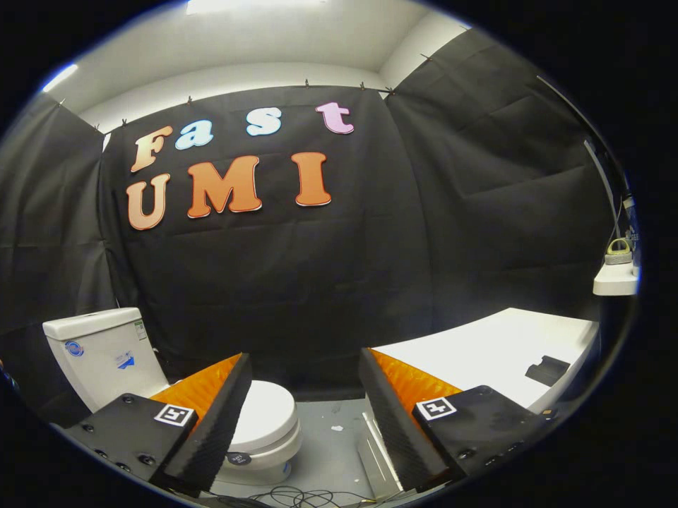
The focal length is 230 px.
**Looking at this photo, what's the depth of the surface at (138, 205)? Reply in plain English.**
From where the picture was taken, the surface at (138, 205) is about 926 mm away.

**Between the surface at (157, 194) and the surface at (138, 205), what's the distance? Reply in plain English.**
Going straight from the surface at (157, 194) to the surface at (138, 205) covers 160 mm.

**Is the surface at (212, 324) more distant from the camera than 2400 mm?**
no

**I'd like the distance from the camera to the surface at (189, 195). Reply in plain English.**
Looking through the camera, the surface at (189, 195) is about 973 mm away.

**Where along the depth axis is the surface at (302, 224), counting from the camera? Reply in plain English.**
From the lens, the surface at (302, 224) is about 1066 mm away.

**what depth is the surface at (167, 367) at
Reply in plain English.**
The scene depth at the surface at (167, 367) is 958 mm.

